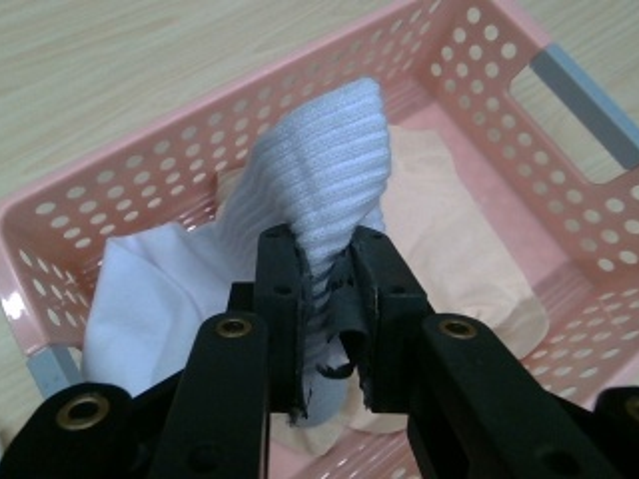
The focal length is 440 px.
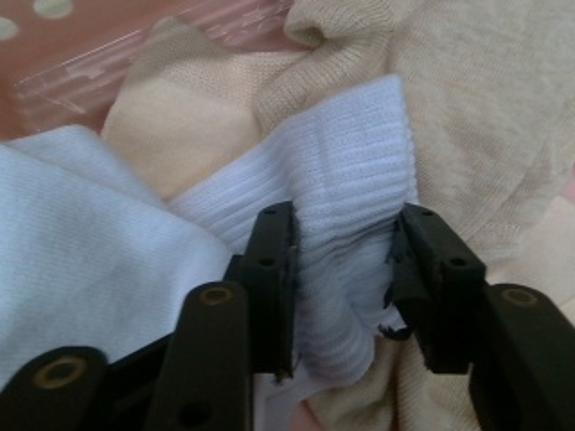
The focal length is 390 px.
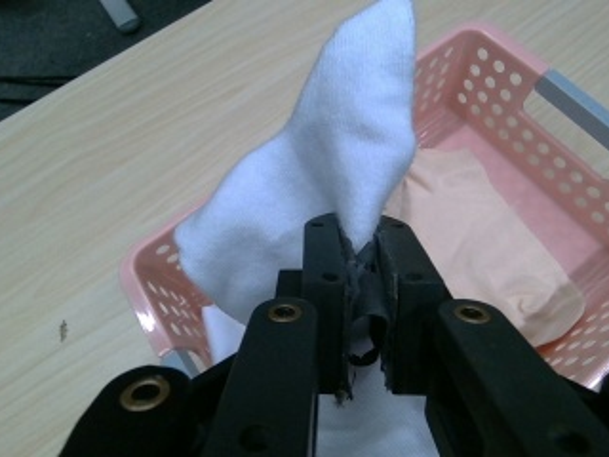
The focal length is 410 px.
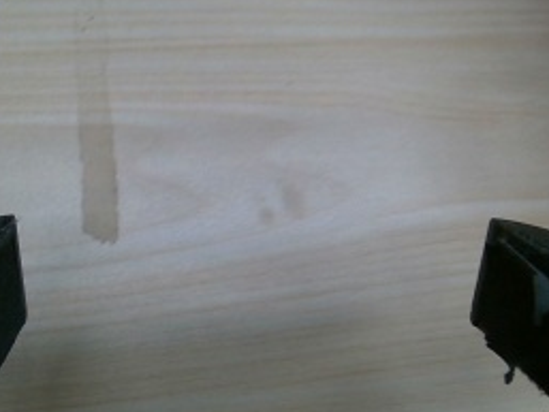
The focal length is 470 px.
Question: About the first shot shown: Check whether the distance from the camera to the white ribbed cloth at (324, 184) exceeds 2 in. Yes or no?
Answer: yes

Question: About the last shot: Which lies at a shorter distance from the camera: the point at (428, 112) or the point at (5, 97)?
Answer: the point at (5, 97)

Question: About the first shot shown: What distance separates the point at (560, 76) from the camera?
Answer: 9.6 in

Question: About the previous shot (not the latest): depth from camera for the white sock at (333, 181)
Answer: 4.3 in

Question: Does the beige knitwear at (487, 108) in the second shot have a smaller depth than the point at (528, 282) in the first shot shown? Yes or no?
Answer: yes

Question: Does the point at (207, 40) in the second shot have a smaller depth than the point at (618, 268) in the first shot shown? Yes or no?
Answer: yes

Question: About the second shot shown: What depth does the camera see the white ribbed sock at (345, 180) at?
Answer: 3.4 in

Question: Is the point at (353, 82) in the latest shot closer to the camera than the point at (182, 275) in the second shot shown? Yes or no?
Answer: no

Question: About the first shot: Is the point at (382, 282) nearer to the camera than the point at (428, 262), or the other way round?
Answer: the point at (382, 282)

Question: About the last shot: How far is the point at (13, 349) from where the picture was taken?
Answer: 4.0 in

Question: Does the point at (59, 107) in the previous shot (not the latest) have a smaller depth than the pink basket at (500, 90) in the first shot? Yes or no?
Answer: no

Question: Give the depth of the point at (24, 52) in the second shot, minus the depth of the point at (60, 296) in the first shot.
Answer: -3.2 in

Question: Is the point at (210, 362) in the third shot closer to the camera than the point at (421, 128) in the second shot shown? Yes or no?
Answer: no

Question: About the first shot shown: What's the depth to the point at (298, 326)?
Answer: 3.2 in

